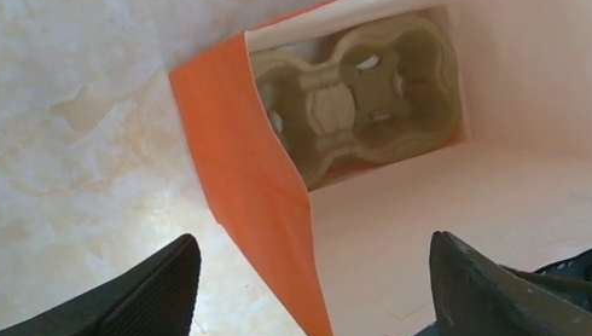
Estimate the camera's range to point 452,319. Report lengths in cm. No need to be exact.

12 centimeters

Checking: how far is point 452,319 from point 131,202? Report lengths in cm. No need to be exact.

32 centimeters

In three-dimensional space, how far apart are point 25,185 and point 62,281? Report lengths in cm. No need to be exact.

7 centimeters

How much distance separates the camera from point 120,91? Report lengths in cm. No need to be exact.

39 centimeters

